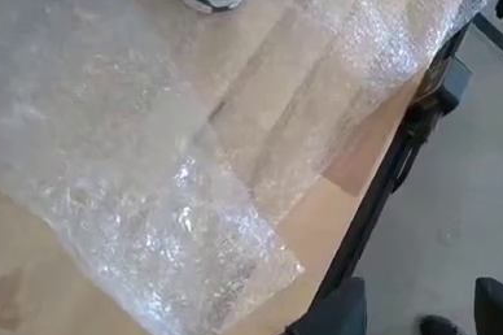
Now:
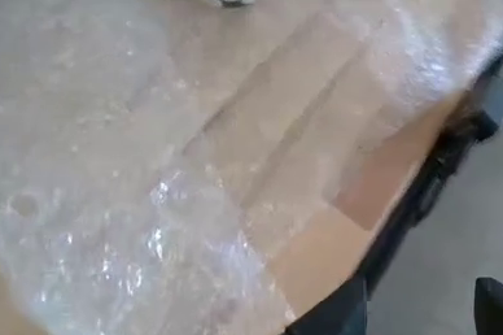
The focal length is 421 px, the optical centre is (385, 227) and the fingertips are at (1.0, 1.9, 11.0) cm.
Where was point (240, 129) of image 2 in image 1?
[239, 118]
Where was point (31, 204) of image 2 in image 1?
[84, 194]
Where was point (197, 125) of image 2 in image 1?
[203, 117]
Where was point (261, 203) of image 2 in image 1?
[264, 180]
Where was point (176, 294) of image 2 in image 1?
[207, 258]
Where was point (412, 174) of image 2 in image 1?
[388, 147]
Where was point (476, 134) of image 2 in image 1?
[441, 107]
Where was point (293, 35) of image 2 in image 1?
[273, 32]
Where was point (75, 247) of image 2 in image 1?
[123, 226]
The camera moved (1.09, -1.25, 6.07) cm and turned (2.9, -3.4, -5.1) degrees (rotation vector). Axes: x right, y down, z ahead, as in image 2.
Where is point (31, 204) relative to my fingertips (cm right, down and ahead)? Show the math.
In image 1: (84, 194)
Lens distortion: small
With the camera's turn undone = (84, 194) rotated by (-2.9, 3.4, 5.1) degrees = (124, 192)
Parallax in x = 124 - 31 = 93 px
Pixels from centre = 124 - 385 = -261 px
Depth = (focal length × move right - pixels from centre × move ahead) / parallax = (421 × 1.09 - (-261) × 6.07) / 93 = (458.89 - (-1584.27)) / 93 = 2043.16 / 93 = 22.0 cm
Right of the camera ≈ -18.8 cm
Down from the camera ≈ -1.2 cm
Offset = (right, down, depth) - fingertips = (-18.8, -1.2, 22.0) - (1.0, 1.9, 11.0) = (-19.8, -3.1, 11.0) cm
Between the fingers? no
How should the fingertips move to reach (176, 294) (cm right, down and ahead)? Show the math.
In image 1: (207, 258)
Lens distortion: small
With the camera's turn undone = (207, 258) rotated by (-2.9, 3.4, 5.1) degrees = (232, 264)
Parallax in x = 232 - 176 = 56 px
Pixels from centre = 232 - 385 = -153 px
Depth = (focal length × move right - pixels from centre × move ahead) / parallax = (421 × 1.09 - (-153) × 6.07) / 56 = (458.89 - (-928.71)) / 56 = 1387.6 / 56 = 24.8 cm
Right of the camera = (x - centre x) × depth / focal length = (176 - 385) × 24.8 / 421 = -12.3 cm
Down from the camera = (y - centre y) × depth / focal length = (294 - 227) × 24.8 / 421 = 3.9 cm
Offset = (right, down, depth) - fingertips = (-12.3, 3.9, 24.8) - (1.0, 1.9, 11.0) = (-13.3, 2.0, 13.8) cm
Between the fingers? no
